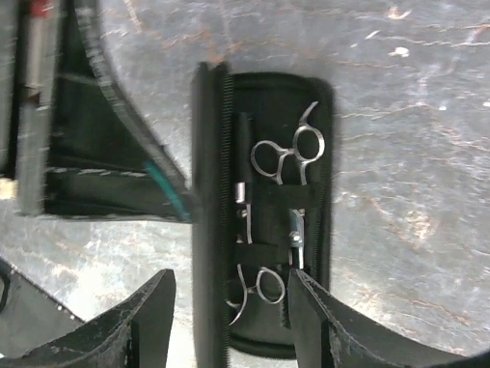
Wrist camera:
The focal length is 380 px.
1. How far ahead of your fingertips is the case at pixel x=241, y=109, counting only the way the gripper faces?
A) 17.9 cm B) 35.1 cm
A
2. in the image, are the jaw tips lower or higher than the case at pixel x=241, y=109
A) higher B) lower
B
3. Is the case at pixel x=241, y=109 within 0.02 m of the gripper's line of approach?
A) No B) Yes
A
